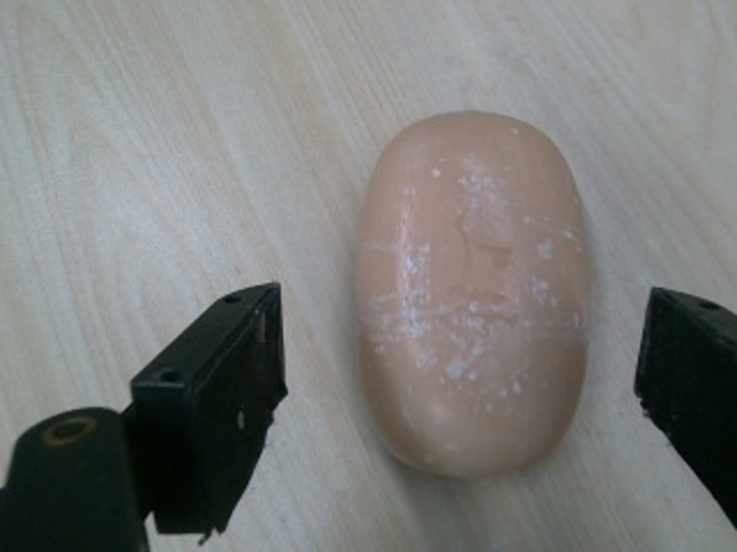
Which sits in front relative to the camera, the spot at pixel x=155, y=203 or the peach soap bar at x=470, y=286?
The peach soap bar at x=470, y=286.
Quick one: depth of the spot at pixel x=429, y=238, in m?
0.117 meters.
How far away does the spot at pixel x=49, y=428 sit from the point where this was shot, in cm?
6.4 centimeters.
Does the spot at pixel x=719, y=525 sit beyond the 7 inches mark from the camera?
No.
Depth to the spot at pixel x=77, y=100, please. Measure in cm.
15.7 centimeters.
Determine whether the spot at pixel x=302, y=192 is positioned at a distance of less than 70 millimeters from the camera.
No.
